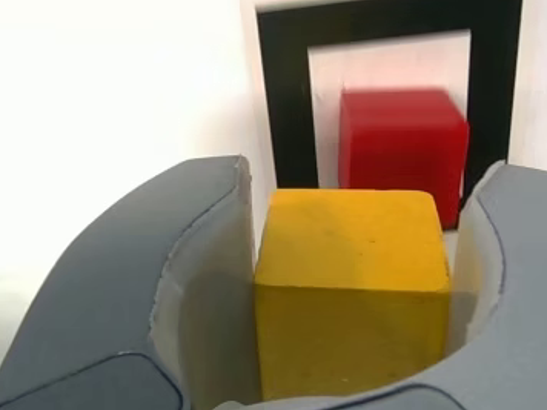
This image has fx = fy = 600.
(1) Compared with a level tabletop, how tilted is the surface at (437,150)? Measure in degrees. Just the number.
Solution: 2
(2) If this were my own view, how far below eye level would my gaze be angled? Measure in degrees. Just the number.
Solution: 61
